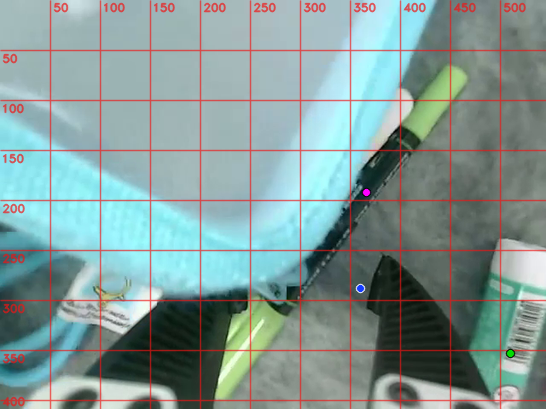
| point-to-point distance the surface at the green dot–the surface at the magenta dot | 2.8 in |
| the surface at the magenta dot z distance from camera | 5.1 in |
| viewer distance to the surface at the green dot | 5.0 in |
